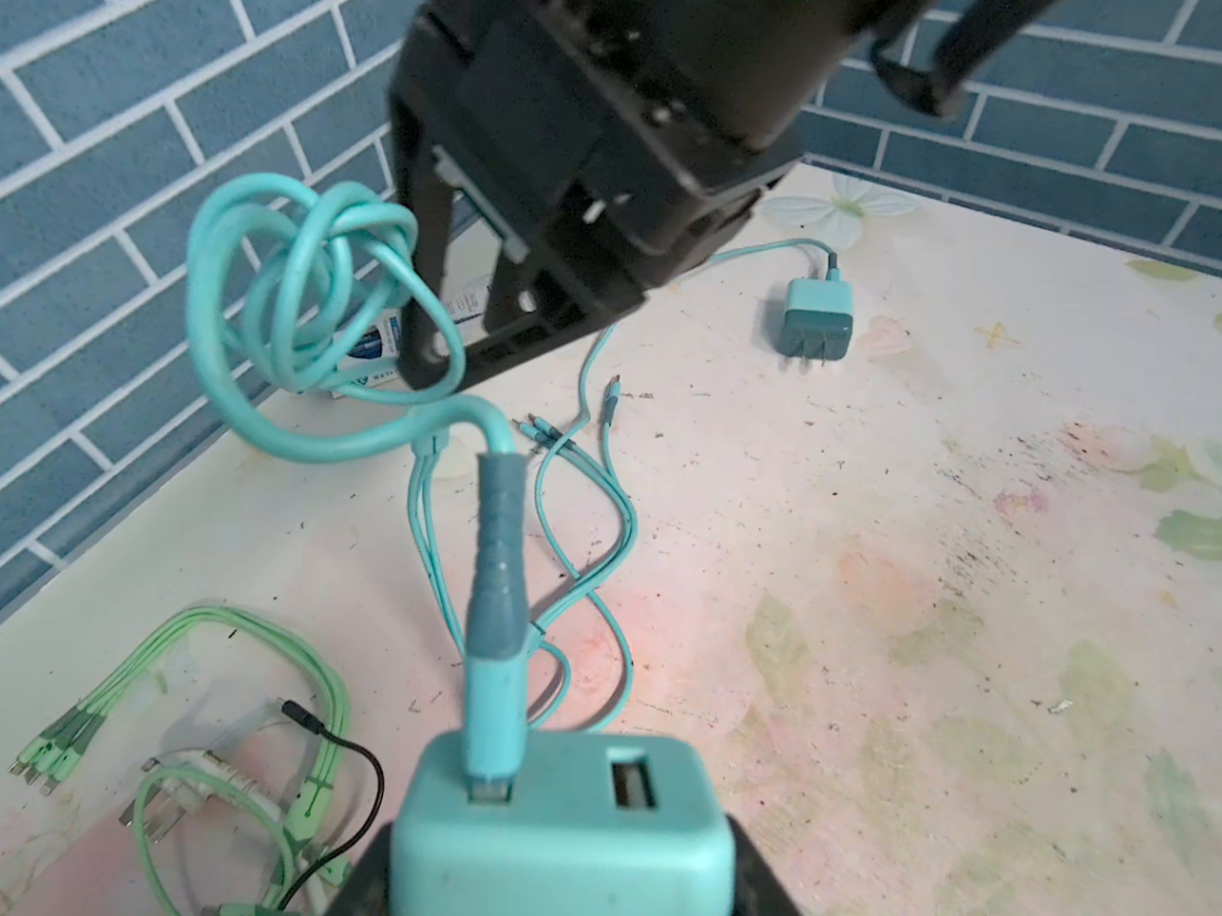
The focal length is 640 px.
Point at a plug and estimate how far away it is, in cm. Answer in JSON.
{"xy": [820, 301], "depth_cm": 40.9}
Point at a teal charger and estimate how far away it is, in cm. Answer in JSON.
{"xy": [561, 887], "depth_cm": 7.0}
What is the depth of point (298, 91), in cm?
41.9
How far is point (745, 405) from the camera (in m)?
0.404
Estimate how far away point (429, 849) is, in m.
0.071
